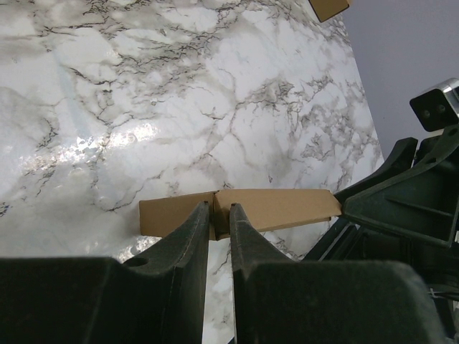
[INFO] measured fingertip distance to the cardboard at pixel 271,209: 0.04 metres
